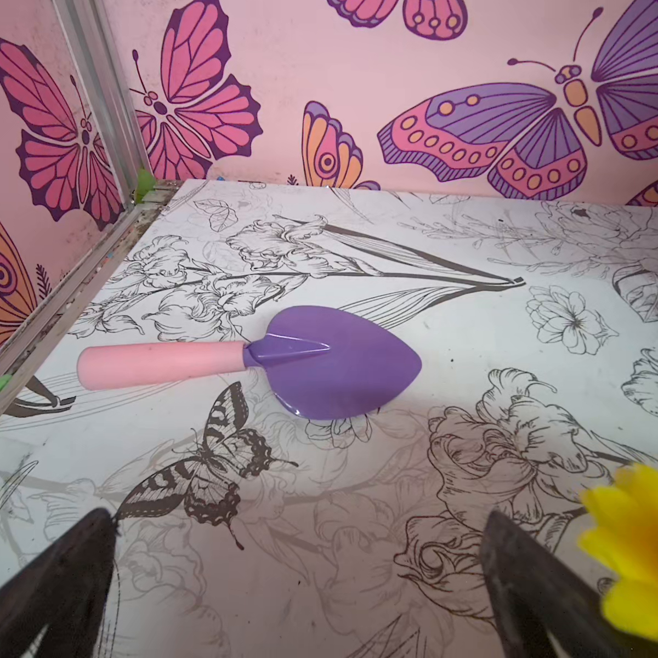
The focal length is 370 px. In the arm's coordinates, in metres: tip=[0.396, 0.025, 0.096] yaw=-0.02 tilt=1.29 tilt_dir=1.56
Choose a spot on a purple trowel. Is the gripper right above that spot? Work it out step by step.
Purple trowel: pixel (336, 365)
Where the gripper would land: (303, 613)
Gap right in the image ≈ 0.021 m
Gap up in the image ≈ 0.108 m
Image right, in the arm's axes = (cos(yaw), sin(yaw)) = (cos(-0.02), sin(-0.02)) = (1.000, -0.020)
Image up, in the arm's axes = (-sin(yaw), cos(yaw)) = (0.020, 1.000)
Move = gap right × image right + gap up × image up = 0.021 × (1.000, -0.020) + 0.108 × (0.020, 1.000) = (0.023, 0.108) m
Target = tip + move = (0.396, 0.025) + (0.023, 0.108) = (0.419, 0.133) m
Length of the move = √(0.023² + 0.108²) = 0.110 m
Lined up (within 0.02 m)? 0.110 ≥ 0.02, so no
